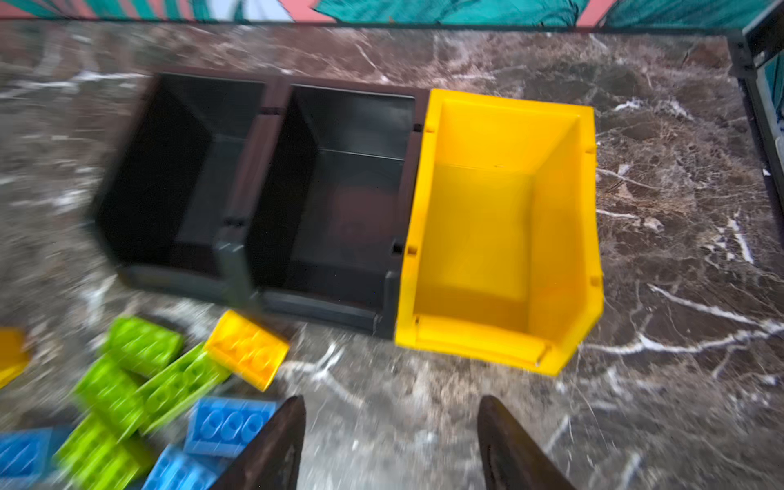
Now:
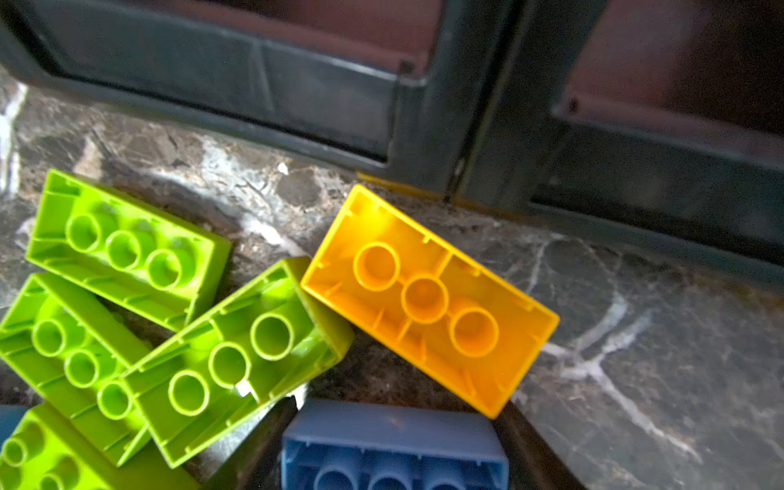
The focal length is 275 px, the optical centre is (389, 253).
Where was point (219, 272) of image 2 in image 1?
[176, 351]
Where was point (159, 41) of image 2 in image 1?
[167, 280]
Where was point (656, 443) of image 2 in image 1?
[351, 409]
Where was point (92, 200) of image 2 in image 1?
[129, 325]
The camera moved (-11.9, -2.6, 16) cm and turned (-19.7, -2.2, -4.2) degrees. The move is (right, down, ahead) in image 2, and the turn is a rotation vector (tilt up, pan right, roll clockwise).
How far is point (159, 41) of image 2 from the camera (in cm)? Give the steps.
Match in image 1: (167, 280)
Lens distortion: small, but non-square pixels can throw off triangulation
Estimated depth ≈ 5.9 cm
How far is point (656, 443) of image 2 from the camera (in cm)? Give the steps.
Match in image 1: (351, 409)
Lens distortion: small, but non-square pixels can throw off triangulation
Estimated depth ≈ 9.3 cm
